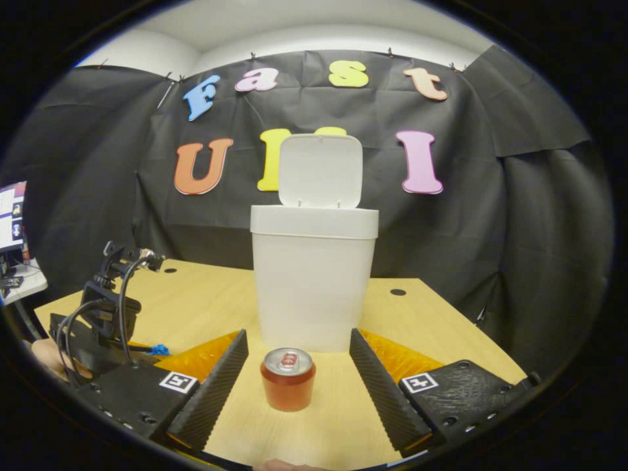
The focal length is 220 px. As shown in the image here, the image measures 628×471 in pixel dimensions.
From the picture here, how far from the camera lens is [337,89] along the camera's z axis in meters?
0.73

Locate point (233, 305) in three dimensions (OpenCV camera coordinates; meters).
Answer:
(-0.214, 0.213, 0.501)

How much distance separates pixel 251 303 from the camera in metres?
0.53

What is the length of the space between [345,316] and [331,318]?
2.4 cm

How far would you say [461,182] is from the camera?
66.9 centimetres

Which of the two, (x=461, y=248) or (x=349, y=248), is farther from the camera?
(x=461, y=248)

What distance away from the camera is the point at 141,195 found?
0.79m

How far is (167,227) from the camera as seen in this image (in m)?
0.82

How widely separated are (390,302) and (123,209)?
1.25 metres

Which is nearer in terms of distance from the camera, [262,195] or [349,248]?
[349,248]

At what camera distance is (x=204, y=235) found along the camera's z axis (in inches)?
32.24

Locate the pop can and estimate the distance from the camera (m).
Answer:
(288, 378), 0.172 m

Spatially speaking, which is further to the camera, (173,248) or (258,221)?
(173,248)

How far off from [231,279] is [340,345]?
49.0cm

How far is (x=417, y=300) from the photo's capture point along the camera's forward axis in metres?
0.58

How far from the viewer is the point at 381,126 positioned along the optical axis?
2.355ft

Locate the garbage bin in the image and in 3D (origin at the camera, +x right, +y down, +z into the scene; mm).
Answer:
[314,275], at (1, 69, 315)

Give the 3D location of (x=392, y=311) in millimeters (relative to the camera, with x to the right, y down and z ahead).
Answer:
(224, 238, 520)

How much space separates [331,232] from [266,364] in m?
0.21
